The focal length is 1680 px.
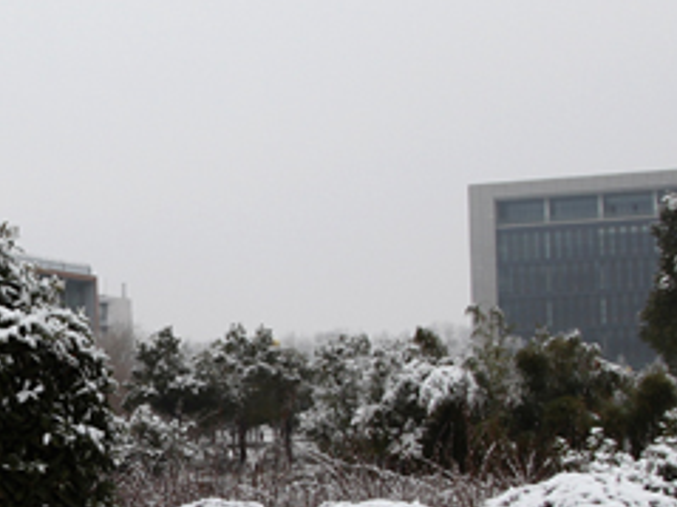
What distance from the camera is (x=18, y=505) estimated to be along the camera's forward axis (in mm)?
8007

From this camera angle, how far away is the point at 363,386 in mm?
40436

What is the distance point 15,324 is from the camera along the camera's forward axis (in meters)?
8.27

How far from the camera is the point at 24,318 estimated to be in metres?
8.32

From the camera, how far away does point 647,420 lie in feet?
83.4

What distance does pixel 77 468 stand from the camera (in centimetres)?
838

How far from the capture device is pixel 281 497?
15.4m
